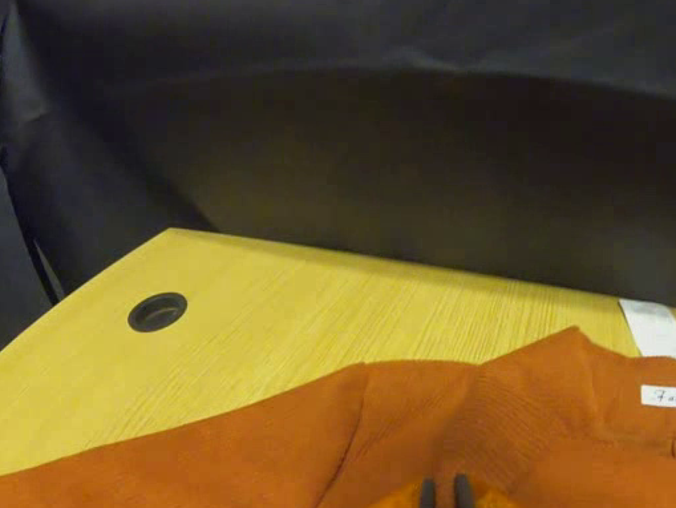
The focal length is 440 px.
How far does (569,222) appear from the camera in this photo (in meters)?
0.253

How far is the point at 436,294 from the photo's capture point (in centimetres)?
31.7

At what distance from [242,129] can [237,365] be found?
193 mm

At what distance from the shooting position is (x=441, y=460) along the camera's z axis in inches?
6.16

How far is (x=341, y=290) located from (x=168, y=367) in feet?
0.487

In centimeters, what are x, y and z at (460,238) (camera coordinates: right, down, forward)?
(9.1, -1.4, 31.0)

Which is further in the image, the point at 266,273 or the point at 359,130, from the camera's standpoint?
the point at 266,273

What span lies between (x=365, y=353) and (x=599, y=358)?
0.148m

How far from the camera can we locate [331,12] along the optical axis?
0.222m

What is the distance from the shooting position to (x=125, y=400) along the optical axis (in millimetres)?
240

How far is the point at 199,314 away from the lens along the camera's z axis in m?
0.321

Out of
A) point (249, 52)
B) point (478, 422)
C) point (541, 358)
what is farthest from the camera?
point (249, 52)

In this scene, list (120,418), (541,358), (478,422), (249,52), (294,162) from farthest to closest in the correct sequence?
1. (294,162)
2. (249,52)
3. (120,418)
4. (541,358)
5. (478,422)

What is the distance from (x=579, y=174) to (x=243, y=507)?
27.0 cm

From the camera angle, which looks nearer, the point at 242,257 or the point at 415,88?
the point at 415,88

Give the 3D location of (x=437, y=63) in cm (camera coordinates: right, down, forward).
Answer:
(4.8, -12.5, 21.6)

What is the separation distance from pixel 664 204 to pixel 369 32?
215mm

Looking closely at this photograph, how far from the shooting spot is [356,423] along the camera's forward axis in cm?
19.7

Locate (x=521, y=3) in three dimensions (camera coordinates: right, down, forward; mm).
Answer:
(82, -155, 173)

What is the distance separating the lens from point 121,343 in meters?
0.297

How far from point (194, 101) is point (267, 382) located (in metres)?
0.245

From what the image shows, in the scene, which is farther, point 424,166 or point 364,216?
point 364,216

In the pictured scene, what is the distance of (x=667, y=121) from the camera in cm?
17.1
